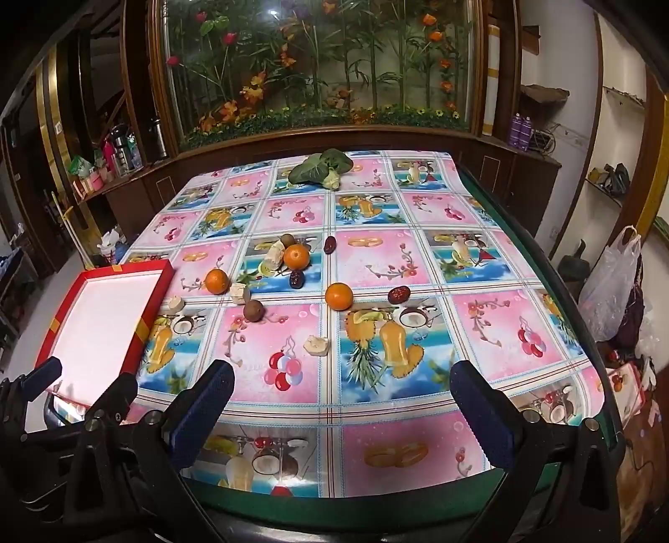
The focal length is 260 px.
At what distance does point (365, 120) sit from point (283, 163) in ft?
2.763

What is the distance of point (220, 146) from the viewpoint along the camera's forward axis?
117.3 centimetres

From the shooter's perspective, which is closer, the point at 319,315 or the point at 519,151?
the point at 319,315

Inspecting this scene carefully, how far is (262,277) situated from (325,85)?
4.227 ft

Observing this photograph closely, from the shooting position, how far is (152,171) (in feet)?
3.700

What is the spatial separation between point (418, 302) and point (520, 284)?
0.176m

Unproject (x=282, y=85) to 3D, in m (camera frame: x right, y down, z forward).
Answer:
(-0.307, -1.072, 1.025)

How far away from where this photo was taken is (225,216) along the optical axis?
48.8 cm

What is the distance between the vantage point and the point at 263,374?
24.6 centimetres

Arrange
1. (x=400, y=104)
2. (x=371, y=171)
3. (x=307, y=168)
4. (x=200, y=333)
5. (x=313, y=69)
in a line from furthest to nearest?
(x=400, y=104) → (x=313, y=69) → (x=371, y=171) → (x=307, y=168) → (x=200, y=333)

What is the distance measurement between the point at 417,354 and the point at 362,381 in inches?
2.57

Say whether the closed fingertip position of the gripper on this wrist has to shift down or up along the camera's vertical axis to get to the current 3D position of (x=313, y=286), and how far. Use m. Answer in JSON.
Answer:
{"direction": "up", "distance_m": 0.037}

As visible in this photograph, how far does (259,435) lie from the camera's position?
19.8 centimetres

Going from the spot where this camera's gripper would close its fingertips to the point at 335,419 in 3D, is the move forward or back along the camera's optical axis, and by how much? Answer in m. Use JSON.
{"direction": "forward", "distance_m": 0.080}

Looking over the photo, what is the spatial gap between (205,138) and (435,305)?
5.078 ft

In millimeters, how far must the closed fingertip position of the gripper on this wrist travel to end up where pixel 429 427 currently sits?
134

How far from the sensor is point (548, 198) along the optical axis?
122.4 centimetres

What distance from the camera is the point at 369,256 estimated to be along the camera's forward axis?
37.1cm

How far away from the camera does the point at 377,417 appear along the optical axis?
20.8cm

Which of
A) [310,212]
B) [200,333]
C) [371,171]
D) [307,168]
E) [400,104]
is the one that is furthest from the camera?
[400,104]

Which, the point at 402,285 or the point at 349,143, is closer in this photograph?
the point at 402,285

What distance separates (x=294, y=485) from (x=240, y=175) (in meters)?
0.695

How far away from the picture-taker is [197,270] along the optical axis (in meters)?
0.370

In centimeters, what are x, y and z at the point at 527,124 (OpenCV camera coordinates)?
(103.6, -90.6, 92.4)

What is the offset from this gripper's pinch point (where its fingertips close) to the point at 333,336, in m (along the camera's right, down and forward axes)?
(-0.009, 0.017, 0.148)

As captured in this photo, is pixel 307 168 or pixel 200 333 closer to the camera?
pixel 200 333

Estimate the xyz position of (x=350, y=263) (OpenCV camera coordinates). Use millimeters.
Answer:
(13, -34, 361)
